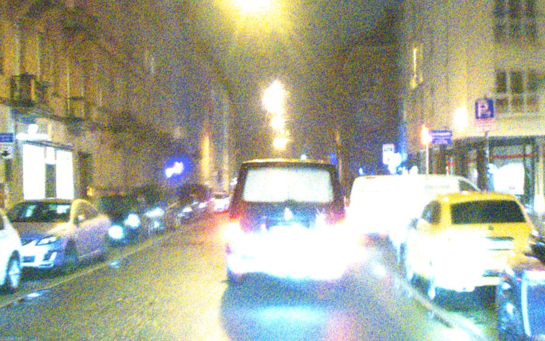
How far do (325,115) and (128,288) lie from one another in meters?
40.1

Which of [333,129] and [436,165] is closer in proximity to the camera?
[436,165]

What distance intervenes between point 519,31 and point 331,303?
75.4 feet

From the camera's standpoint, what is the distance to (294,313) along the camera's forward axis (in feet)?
35.1

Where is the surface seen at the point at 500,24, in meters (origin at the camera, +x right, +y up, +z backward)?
(9.13, 5.57, -30.08)

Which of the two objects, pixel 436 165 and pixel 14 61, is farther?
pixel 14 61

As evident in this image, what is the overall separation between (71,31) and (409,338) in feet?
85.6

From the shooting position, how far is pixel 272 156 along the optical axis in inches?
433

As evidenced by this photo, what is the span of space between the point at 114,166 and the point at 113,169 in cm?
15

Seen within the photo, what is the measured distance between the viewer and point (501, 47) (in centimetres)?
3006

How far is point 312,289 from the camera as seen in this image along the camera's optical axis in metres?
11.3

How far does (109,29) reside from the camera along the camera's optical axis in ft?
128

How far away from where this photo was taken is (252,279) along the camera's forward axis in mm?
10771

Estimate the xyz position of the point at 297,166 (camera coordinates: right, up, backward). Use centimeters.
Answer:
(37, 5, -1107)

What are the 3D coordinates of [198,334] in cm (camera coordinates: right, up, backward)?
(-79, -167, -806)

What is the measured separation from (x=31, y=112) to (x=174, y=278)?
1121 centimetres

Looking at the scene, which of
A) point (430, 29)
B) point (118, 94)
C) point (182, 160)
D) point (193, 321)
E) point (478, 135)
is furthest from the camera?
point (182, 160)

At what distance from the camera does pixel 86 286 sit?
12.6 m

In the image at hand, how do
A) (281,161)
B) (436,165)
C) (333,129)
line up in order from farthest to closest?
(333,129) > (436,165) > (281,161)

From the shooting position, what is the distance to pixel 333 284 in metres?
11.2

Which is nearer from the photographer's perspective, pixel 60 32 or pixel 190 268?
pixel 190 268

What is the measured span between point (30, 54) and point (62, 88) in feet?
12.6

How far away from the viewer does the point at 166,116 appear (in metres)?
57.6
